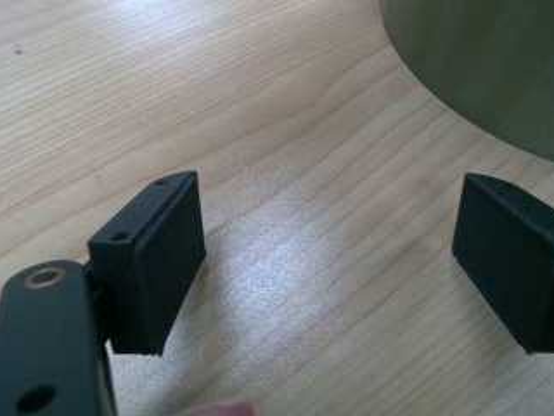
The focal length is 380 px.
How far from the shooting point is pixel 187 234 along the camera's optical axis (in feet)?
0.295

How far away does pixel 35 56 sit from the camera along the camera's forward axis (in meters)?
0.150

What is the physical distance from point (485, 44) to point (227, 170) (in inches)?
3.41

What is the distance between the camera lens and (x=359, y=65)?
0.466 ft

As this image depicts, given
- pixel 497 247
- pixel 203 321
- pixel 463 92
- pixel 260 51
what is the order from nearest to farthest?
pixel 497 247 < pixel 203 321 < pixel 463 92 < pixel 260 51

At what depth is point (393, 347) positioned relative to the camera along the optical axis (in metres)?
0.096

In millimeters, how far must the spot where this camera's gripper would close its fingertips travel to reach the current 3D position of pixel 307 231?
13

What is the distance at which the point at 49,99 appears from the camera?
0.140 m

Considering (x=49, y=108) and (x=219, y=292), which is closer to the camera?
(x=219, y=292)

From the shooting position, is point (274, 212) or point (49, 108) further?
point (49, 108)

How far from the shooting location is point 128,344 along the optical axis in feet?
0.241

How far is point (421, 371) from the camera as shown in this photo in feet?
0.305

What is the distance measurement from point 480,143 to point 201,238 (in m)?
0.097

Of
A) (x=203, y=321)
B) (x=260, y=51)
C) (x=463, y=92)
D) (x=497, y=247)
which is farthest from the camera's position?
(x=260, y=51)

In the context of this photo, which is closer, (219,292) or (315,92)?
(219,292)

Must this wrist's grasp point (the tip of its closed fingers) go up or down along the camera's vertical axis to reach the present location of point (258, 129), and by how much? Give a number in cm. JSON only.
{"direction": "up", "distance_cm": 2.2}

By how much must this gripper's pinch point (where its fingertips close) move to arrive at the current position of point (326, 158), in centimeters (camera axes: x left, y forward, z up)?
(-0.3, 1.6, 1.2)

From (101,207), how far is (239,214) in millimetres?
42

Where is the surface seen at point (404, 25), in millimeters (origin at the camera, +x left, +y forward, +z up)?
(-47, 134, 67)

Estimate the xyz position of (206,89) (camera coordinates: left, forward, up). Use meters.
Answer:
(0.025, 0.139, 0.043)

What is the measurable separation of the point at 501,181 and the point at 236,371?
8.1cm

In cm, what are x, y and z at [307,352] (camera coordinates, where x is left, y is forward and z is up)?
(-0.8, 9.7, -3.7)

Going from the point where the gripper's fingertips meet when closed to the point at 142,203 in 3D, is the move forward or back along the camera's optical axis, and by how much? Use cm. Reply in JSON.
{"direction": "back", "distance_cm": 2.5}

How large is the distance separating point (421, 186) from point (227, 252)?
64 millimetres

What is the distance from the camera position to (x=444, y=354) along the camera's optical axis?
0.094 metres

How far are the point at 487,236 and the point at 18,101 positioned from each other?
15.7 centimetres

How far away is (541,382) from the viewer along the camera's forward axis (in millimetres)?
90
